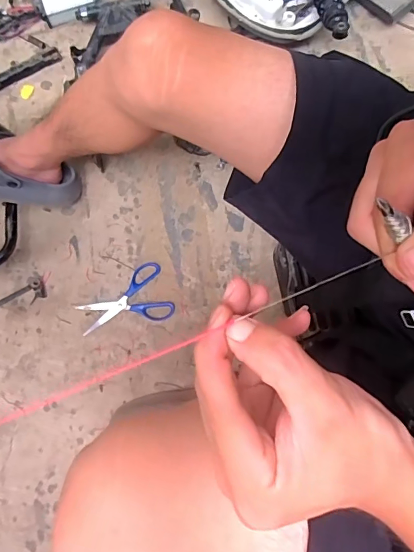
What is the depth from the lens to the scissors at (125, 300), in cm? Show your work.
Opposite edges: (83, 335), (173, 304)
Real size across the line of sight ≈ 16.1 cm
Apparent size = √((173 − 83)² + (335 − 304)²) = 95 px
Focal length ≈ 420 px
Depth = focal length × real size / apparent size = 420 × 16.1 / 95 = 71.2 cm
